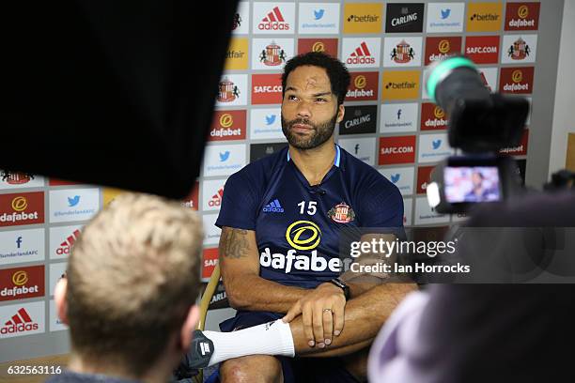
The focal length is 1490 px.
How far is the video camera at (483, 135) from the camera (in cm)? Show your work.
Endpoints: (460, 56), (465, 213)
Real size ≈ 19.9 cm
Size in the image = √((465 - 460)² + (213 - 56)²) = 157 px
Depth = focal length · real size / size in the image = 1490 · 19.9 / 157 = 188.9 cm
